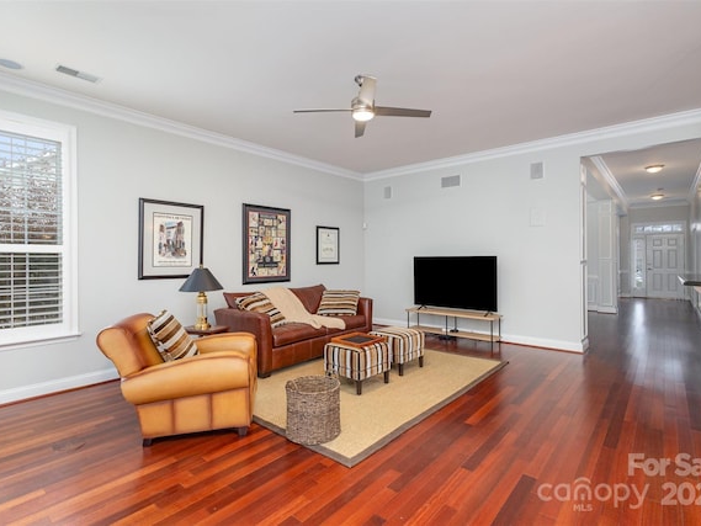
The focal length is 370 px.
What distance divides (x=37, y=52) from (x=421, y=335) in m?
4.33

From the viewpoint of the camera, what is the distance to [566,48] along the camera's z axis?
2818 millimetres

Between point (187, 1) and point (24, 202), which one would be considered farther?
point (24, 202)

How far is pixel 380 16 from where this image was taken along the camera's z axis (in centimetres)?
246

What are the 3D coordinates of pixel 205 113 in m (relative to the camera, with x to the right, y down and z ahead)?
(-1.61, -1.66, 4.21)

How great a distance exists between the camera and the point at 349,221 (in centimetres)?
698

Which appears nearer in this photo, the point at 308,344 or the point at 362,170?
the point at 308,344

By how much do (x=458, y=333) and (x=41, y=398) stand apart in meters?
4.97

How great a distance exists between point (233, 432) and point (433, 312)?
3.69 metres

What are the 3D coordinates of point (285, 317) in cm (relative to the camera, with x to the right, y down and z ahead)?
(-82, 69, 479)

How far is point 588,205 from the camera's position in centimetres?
889

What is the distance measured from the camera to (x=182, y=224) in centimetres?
462

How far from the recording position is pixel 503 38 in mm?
2705

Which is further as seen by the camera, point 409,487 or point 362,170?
point 362,170

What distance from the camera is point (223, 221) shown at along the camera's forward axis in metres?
5.05

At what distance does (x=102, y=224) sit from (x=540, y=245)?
215 inches

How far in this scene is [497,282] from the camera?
18.4 feet

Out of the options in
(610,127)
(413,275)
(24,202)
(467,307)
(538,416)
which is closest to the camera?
(538,416)

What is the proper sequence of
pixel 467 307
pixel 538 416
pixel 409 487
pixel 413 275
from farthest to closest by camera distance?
pixel 413 275
pixel 467 307
pixel 538 416
pixel 409 487

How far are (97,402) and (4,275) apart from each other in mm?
1424

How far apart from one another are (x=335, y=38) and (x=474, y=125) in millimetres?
2415

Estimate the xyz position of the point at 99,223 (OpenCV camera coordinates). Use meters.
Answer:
(-2.61, -0.41, 3.97)

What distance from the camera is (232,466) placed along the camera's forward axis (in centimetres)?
239
